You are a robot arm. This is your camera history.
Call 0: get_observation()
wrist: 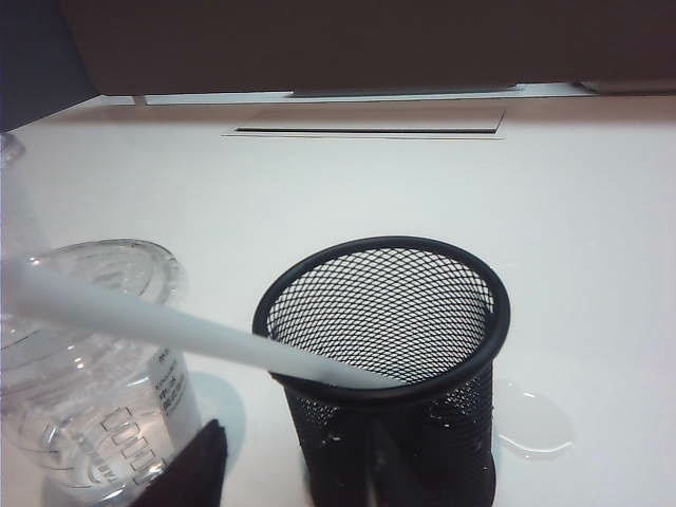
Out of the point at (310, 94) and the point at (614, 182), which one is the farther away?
The point at (310, 94).
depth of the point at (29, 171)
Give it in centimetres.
68.1 cm.
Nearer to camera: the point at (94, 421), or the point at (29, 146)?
The point at (94, 421).
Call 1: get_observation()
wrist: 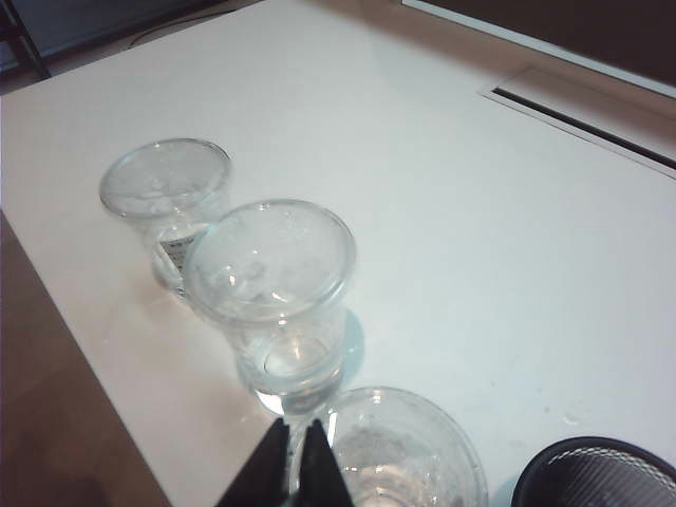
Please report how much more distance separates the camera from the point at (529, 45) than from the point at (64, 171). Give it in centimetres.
14.1 cm.
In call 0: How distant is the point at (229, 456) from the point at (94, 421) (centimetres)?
8.2 cm.
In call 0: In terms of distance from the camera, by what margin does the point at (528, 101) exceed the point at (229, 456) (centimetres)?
40.3 cm.
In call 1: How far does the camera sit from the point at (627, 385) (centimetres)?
35.2 cm.
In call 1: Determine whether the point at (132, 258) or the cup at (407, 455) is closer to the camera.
The cup at (407, 455).
